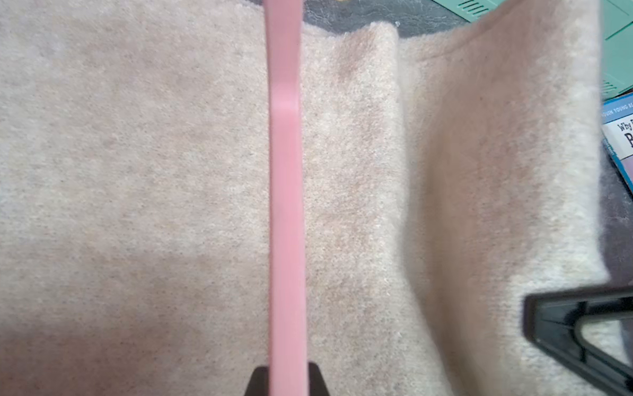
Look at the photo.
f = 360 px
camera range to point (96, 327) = 13.0 centimeters
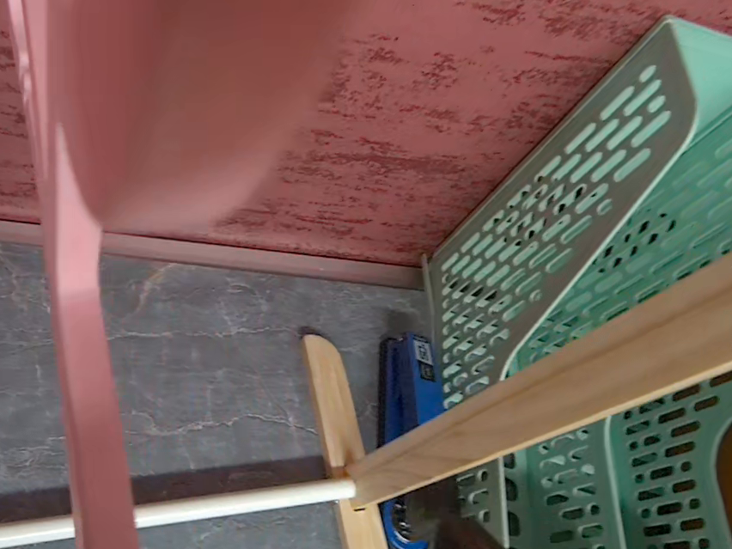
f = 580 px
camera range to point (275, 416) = 46.3 centimeters
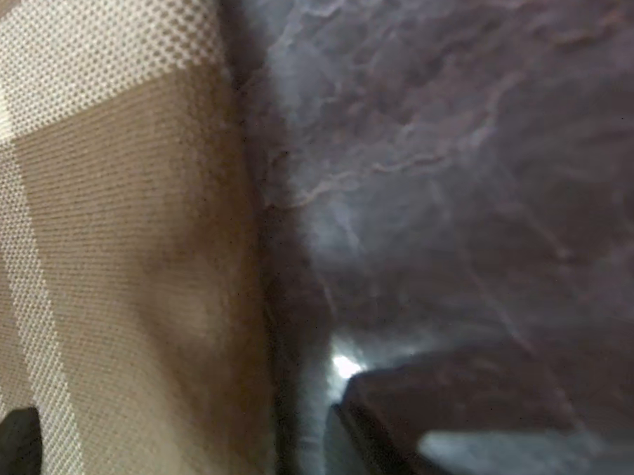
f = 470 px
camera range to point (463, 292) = 9.1 centimeters
